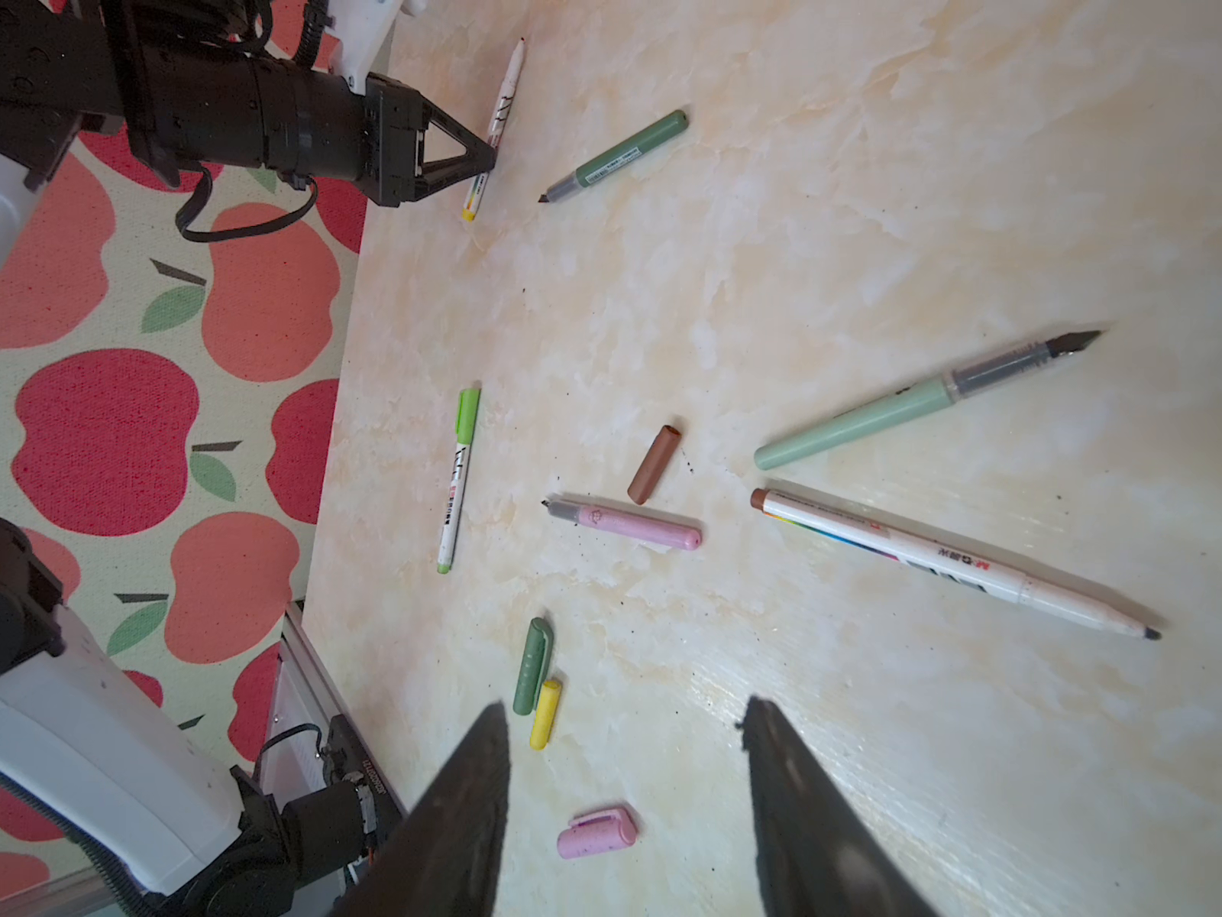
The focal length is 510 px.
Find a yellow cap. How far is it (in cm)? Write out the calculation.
Position in the image: (544, 713)
Endpoints: (536, 751), (554, 679)
Size in pixels = sqrt((554 - 536)^2 + (751 - 679)^2) = 74 px
Real size ≈ 4.5 cm
Distance from the camera = focal length * real size / size in pixels = 510 * 4.5 / 74 = 31.0 cm
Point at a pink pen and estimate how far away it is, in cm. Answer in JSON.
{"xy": [631, 524], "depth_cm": 27.9}
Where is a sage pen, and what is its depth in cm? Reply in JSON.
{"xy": [902, 409], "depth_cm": 19.2}
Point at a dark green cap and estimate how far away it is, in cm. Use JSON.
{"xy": [531, 665], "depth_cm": 32.5}
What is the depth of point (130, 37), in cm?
25.3
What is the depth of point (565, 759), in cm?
31.3
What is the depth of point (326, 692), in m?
0.58
